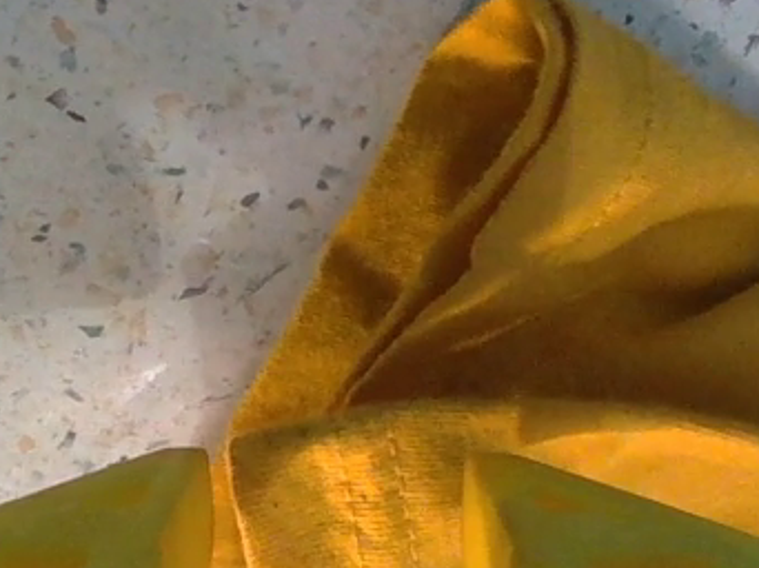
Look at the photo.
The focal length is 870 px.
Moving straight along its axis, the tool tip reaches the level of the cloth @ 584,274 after 25 millimeters.
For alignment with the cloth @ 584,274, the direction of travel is right.
